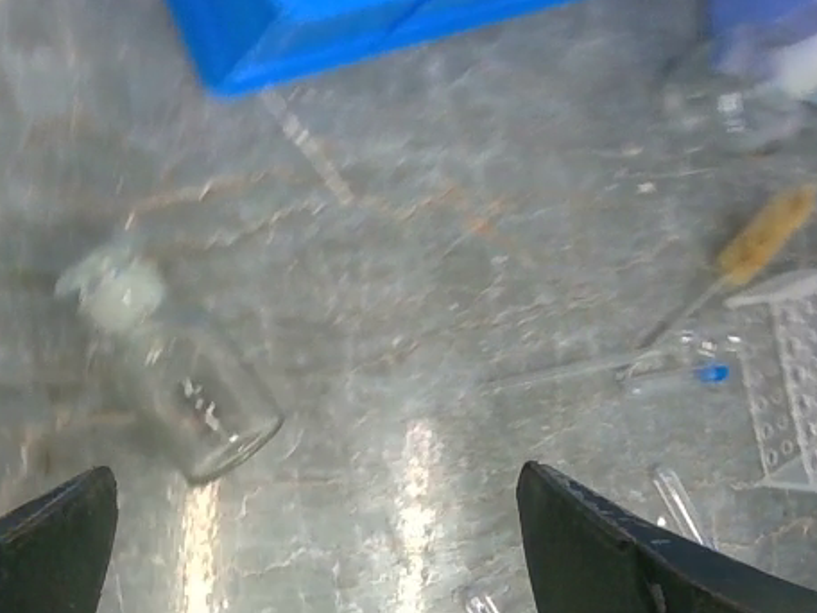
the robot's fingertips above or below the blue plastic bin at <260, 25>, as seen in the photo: below
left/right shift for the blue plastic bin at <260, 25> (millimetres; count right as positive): -20
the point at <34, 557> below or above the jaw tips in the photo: below
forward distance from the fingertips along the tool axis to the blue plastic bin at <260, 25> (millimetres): 172
